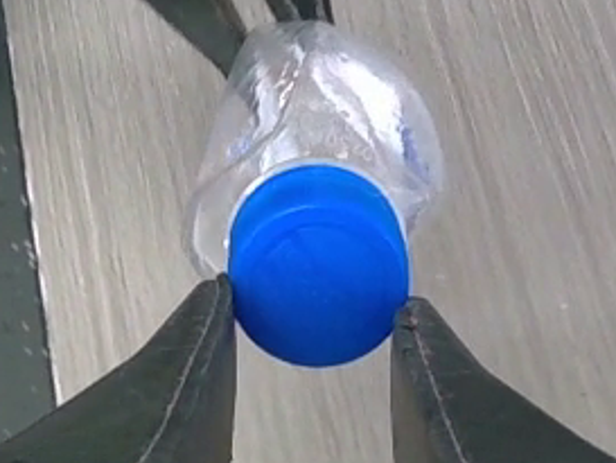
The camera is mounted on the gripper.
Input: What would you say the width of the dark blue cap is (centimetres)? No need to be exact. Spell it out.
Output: three centimetres
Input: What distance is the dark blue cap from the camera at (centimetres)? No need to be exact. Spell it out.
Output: fourteen centimetres
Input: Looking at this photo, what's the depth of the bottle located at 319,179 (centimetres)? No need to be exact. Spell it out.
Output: fourteen centimetres
